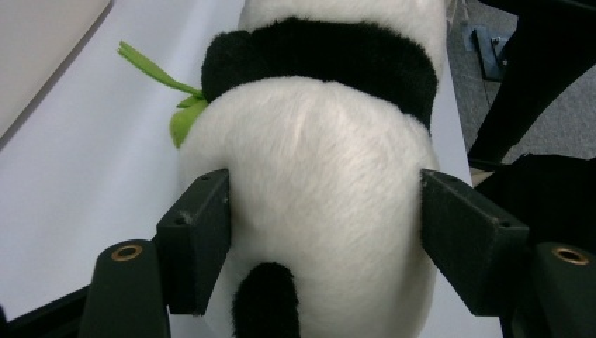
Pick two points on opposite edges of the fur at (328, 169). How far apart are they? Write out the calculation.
Actual span ≈ 7.5 cm
Endpoints: (180, 169), (419, 169)
Apparent span = 419 - 180 = 239 px
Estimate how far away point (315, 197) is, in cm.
7.6
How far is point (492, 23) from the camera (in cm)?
133.1
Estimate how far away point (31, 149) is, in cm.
23.4
